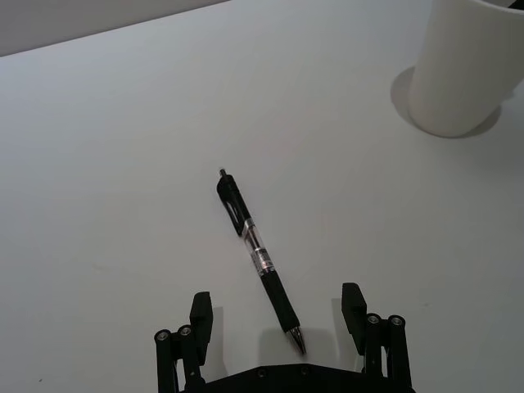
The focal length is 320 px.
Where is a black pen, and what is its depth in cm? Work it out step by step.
Location: (255, 250)
Opposite edges: (219, 171), (302, 354)
Size in pixels = sqrt((302 - 219)^2 + (354 - 171)^2) = 201 px
Real size ≈ 14.2 cm
Distance = focal length * real size / size in pixels = 320 * 14.2 / 201 = 22.6 cm
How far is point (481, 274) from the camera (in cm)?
21.5
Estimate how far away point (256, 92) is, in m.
0.31
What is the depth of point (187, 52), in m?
0.34
